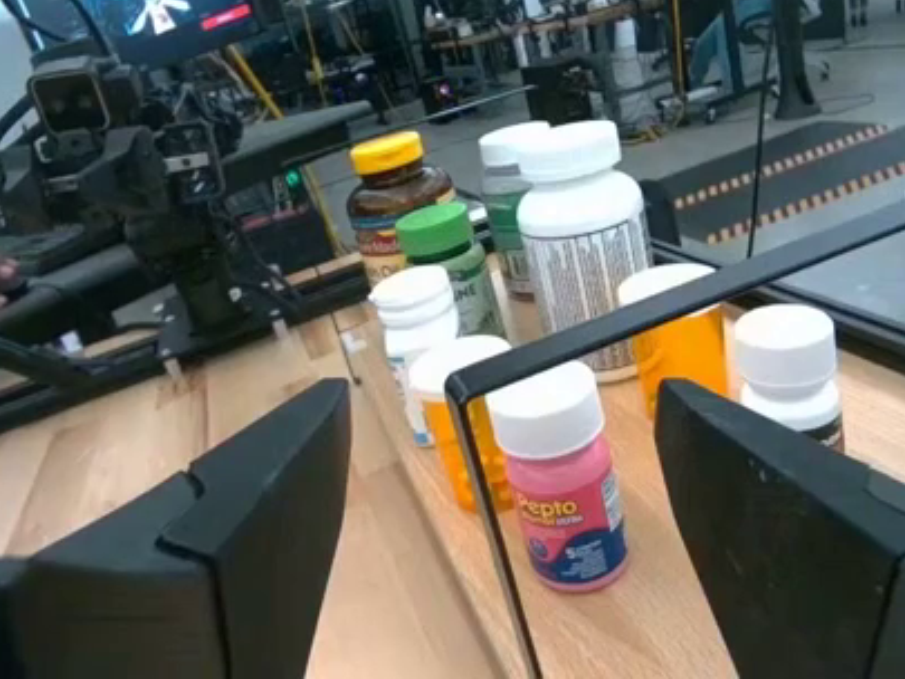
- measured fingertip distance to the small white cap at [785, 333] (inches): 7
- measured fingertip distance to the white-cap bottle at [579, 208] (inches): 10
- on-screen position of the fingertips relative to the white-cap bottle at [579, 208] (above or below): below
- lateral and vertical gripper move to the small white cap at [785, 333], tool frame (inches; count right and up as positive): 4, -2
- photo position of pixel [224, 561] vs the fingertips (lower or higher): lower
